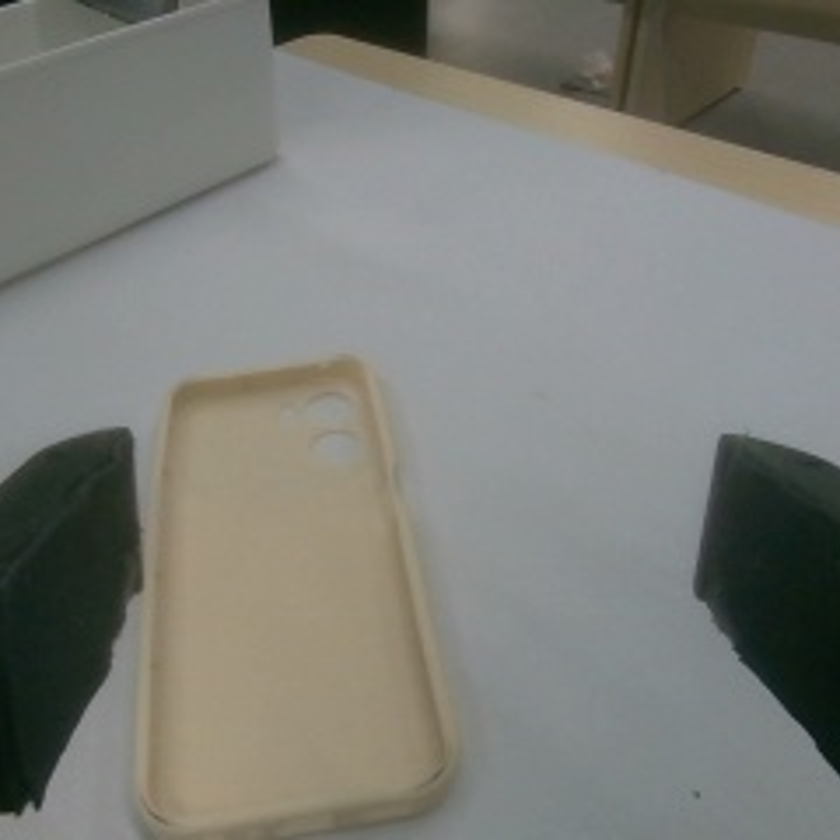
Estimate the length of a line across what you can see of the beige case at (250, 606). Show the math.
Real size ≈ 8.3 cm
Edge pixels: (146, 623), (423, 578)
Size in pixels = √((423 − 146)² + (623 − 578)²) = 281 px
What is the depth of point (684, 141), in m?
0.471
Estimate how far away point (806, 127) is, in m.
1.917
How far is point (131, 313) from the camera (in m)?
0.347
